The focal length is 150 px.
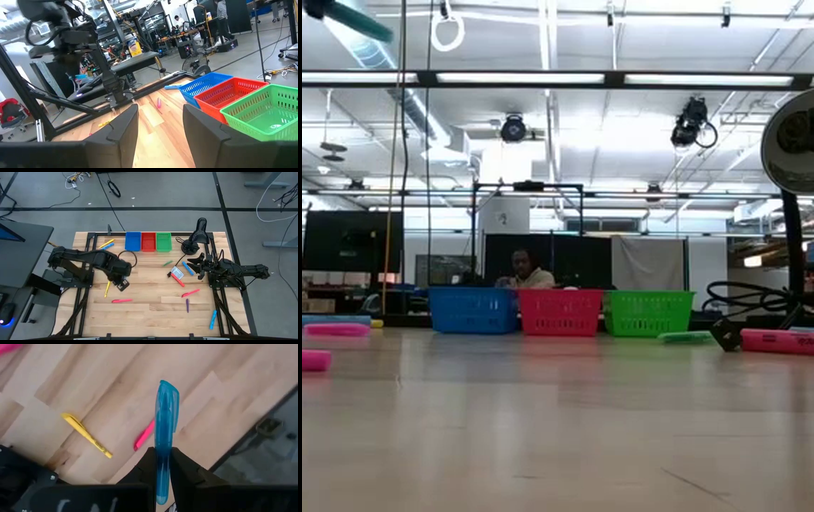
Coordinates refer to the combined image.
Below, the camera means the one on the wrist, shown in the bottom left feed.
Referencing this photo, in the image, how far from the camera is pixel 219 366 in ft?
1.089

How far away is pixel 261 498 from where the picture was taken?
0.118 ft

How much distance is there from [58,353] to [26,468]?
23.2 centimetres

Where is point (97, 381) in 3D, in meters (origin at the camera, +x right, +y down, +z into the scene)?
(-0.103, -0.093, 0.294)

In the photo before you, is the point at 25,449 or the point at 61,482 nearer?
the point at 25,449

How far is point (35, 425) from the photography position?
0.978 ft

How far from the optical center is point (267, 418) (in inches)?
15.06

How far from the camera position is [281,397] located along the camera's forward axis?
0.392m

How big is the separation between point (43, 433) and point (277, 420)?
0.530 metres

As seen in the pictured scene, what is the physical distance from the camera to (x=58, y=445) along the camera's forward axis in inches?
12.61

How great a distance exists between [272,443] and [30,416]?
0.583m

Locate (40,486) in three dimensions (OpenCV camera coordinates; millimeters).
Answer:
(-230, 121, 313)

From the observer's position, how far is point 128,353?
0.288 meters

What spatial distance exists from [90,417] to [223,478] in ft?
1.289

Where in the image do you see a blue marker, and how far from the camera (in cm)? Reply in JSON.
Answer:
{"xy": [165, 423], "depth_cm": 10.1}

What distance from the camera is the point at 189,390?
0.337 meters

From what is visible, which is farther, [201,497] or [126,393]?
[126,393]

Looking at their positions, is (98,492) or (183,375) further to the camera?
(183,375)
